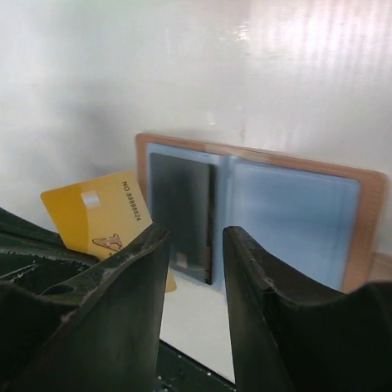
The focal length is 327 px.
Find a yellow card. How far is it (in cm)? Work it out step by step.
Pixel: (100, 213)
Opposite edges: (58, 231), (143, 199)
Size in pixels = sqrt((143 - 58)**2 + (231 - 199)**2) = 91 px
Real size ~ 5.3 cm
Depth = focal length * real size / size in pixels = 327 * 5.3 / 91 = 19.0 cm
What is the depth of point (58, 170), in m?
0.303
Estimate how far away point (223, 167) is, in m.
0.191
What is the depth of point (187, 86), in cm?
19.6
